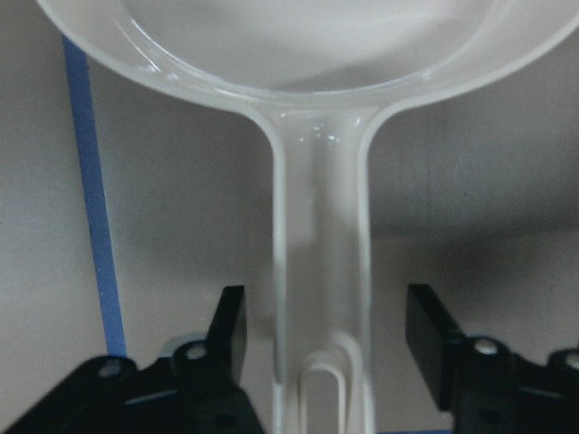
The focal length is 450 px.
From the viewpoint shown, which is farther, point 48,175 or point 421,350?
point 48,175

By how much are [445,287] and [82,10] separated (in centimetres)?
19.6

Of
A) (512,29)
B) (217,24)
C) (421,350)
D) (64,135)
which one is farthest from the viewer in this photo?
(64,135)

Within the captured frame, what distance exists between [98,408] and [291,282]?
7.3cm

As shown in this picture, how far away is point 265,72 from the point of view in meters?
0.197

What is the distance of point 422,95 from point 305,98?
44mm

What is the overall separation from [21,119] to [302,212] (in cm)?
15.3

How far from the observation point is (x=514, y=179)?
0.691ft

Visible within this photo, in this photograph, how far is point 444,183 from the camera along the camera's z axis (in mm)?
212

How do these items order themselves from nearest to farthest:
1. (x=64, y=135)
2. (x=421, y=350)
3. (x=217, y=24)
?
(x=421, y=350) → (x=217, y=24) → (x=64, y=135)

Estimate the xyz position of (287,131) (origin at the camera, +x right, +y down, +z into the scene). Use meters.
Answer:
(-0.001, -0.029, 0.152)

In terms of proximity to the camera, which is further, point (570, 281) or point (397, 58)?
point (570, 281)

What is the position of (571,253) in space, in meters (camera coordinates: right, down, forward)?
(0.137, 0.018, 0.215)

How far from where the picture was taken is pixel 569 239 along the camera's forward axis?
0.214 meters

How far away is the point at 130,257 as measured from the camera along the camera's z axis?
0.222 m

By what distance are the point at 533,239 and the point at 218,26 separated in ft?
0.583

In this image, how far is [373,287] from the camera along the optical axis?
221 mm

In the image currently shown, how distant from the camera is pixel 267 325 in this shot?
0.226 metres

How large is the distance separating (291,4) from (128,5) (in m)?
0.069

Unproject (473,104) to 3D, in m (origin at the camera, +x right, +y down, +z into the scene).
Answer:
(0.086, -0.052, 0.206)

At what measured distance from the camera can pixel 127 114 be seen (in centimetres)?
21.2

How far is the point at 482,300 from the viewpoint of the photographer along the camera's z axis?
0.722ft

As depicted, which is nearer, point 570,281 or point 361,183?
point 361,183
